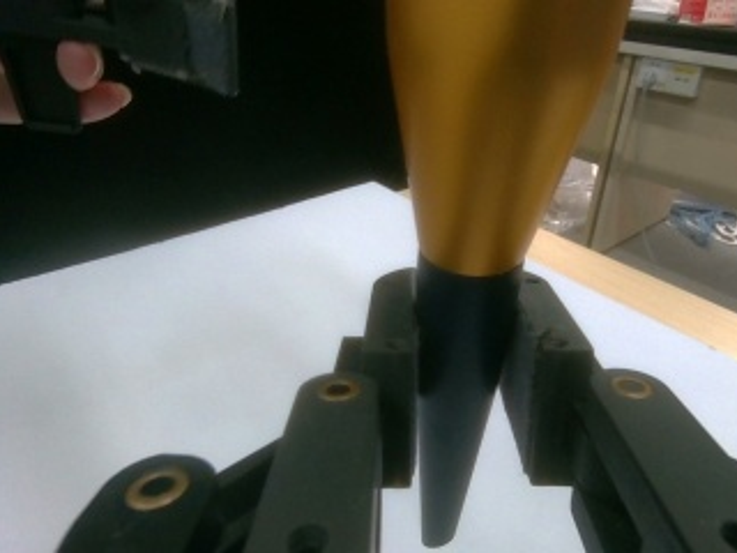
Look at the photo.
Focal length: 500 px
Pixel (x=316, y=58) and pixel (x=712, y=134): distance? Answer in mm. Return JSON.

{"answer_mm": 1069}

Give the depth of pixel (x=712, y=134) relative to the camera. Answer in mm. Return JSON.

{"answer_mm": 1278}

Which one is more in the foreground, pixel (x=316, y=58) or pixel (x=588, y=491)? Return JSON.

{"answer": "pixel (x=588, y=491)"}

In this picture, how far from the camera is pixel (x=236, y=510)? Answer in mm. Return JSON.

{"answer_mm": 63}

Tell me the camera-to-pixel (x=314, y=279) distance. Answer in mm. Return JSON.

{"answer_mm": 418}

